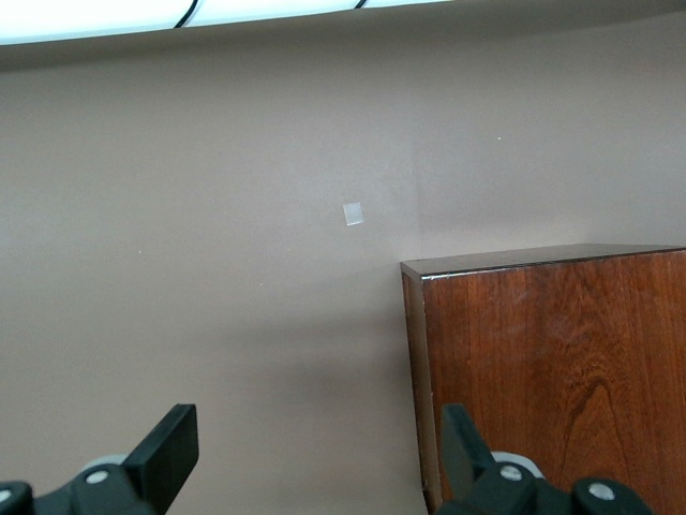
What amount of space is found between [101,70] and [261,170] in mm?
271

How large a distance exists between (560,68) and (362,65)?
10.81 inches

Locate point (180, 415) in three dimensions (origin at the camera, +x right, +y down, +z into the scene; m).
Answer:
(-0.056, 0.052, 0.140)

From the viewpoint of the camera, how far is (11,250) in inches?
23.89

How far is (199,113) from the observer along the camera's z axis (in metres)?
0.589

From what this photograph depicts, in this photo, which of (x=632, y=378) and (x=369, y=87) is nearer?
(x=632, y=378)

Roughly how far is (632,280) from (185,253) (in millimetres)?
545

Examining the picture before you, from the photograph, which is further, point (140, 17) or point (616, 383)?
point (140, 17)

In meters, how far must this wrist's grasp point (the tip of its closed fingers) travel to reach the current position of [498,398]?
0.282

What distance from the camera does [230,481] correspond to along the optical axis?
0.617m

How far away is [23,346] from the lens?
0.614 meters

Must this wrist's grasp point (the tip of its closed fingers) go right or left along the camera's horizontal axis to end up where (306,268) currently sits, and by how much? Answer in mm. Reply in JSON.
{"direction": "left", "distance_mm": 48}

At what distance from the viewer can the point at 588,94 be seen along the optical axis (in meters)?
0.574

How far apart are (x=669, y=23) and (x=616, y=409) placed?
1.745 feet

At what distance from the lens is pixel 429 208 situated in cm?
58.8

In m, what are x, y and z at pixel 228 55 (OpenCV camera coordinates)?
(-0.166, -0.293, 0.583)

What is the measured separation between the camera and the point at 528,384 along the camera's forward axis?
389 mm

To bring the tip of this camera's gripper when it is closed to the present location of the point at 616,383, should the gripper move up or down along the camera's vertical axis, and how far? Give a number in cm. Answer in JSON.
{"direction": "down", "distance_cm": 5.2}

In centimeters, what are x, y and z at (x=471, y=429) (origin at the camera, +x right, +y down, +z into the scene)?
(3.9, 5.2, 13.0)

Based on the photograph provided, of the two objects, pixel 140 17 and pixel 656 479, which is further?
pixel 140 17

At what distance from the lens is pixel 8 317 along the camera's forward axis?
0.612m

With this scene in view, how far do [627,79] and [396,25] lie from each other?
331 mm

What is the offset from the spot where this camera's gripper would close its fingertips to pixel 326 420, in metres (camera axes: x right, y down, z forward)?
(-0.019, 0.169, 0.444)

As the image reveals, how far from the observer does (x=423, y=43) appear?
576 mm

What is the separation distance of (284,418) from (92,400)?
0.950ft
